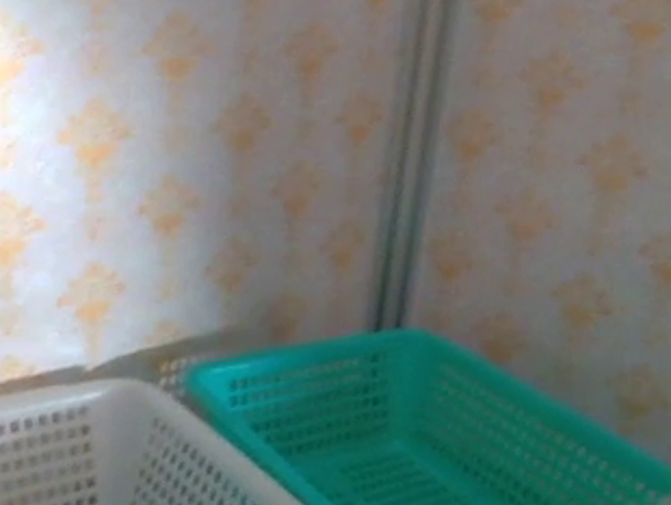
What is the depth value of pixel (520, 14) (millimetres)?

780 millimetres

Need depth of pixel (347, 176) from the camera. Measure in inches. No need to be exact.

33 inches

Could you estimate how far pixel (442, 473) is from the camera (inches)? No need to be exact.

30 inches

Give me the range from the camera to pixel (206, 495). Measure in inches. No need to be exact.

22 inches

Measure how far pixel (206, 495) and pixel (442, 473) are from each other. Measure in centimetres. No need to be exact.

27 centimetres

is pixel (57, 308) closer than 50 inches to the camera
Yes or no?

yes

